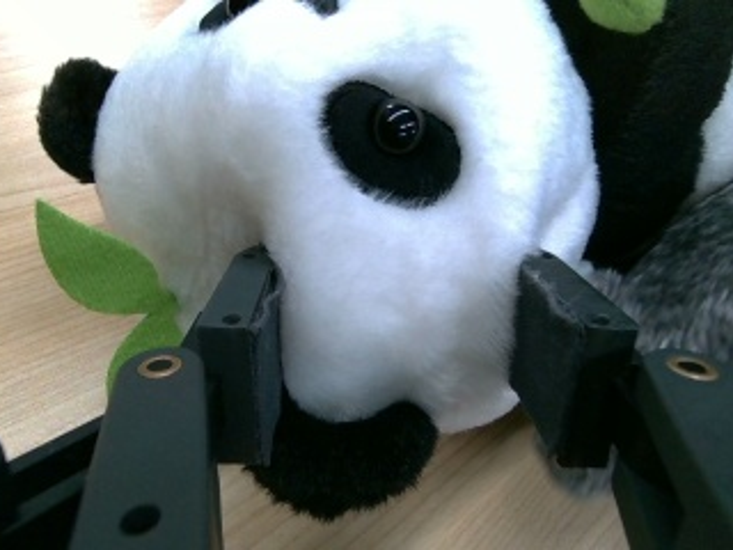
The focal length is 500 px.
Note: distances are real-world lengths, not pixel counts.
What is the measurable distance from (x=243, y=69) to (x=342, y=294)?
4.2 centimetres

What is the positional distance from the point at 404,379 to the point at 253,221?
40mm

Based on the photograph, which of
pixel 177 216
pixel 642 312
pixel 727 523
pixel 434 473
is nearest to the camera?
pixel 727 523

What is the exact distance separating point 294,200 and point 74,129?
67 millimetres

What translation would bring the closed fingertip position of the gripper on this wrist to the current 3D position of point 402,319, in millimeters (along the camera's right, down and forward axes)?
(2, 6, -27)

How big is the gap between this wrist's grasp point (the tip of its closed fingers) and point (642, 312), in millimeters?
67

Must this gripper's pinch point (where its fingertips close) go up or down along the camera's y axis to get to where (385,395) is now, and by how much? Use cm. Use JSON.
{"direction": "down", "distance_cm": 1.9}

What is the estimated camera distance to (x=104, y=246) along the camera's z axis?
0.418 ft

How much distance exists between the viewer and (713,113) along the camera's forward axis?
12.5 centimetres

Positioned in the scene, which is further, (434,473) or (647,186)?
(434,473)

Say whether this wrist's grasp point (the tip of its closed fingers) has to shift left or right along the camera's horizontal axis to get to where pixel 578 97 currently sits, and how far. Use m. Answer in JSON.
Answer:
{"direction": "right", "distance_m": 0.039}

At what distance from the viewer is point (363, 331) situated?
8.4 centimetres

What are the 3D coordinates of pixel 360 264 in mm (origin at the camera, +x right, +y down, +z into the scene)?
(-1, -2, 83)

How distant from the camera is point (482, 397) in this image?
0.09 m

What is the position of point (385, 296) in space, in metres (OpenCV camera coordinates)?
(0.003, 0.004, 0.084)

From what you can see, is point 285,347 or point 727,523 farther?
point 285,347

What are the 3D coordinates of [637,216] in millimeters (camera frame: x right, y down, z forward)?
(69, -15, 130)

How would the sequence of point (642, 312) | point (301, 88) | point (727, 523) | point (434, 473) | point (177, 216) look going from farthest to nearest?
point (434, 473) → point (642, 312) → point (177, 216) → point (301, 88) → point (727, 523)

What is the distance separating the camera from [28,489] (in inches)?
2.32

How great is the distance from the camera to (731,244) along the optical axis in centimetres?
12.1

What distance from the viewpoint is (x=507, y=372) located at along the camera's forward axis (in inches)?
3.65

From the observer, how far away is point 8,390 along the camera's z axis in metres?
0.13

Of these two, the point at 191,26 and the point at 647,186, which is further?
the point at 647,186

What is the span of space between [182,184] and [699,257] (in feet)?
0.40

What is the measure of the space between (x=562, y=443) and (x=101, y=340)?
130 millimetres

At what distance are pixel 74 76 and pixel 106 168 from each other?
22 millimetres

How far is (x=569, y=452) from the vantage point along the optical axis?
0.07 metres
